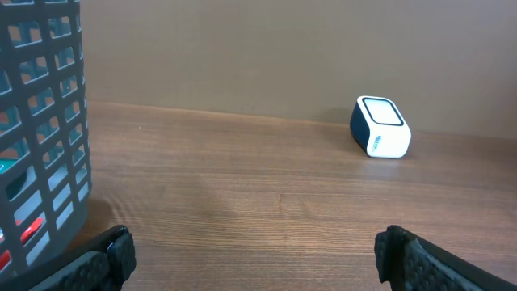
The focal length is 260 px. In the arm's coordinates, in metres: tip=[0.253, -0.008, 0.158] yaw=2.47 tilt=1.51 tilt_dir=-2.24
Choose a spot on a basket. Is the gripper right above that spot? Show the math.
Basket: at (40, 121)
Spot straight below the gripper: below the picture
Error right in the picture ~ -0.159 m
Error up in the picture ~ 0.107 m
Picture right, in the arm's axes = (cos(yaw), sin(yaw)) = (cos(2.47), sin(2.47)) = (-0.783, 0.622)
Picture up, in the arm's axes = (-sin(yaw), cos(yaw)) = (-0.622, -0.783)
Move = error right * picture right + error up * picture up = -0.159 * (-0.783, 0.622) + 0.107 * (-0.622, -0.783) = (0.058, -0.183) m
New position = tip + move = (0.253, -0.008) + (0.058, -0.183) = (0.311, -0.191) m
Length of the move = sqrt(0.058**2 + (-0.183)**2) = 0.192 m
Lined up (within 0.02 m)? 0.192 >= 0.02, so no
